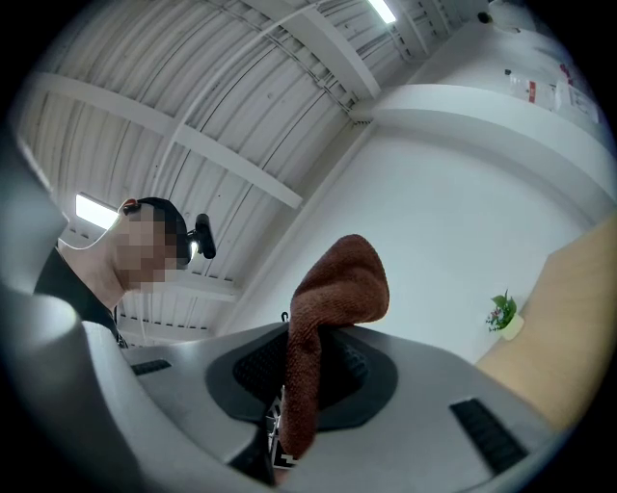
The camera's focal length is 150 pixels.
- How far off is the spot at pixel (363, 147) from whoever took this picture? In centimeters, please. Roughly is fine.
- 137 cm
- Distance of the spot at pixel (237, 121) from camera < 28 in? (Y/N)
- N
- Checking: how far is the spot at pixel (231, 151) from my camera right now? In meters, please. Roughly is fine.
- 1.02 m
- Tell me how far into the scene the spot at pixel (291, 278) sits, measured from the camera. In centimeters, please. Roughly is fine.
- 157 cm
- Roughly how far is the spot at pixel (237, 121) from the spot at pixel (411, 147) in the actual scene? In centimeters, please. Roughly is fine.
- 168 cm
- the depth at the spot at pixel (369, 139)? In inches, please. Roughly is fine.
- 53 in
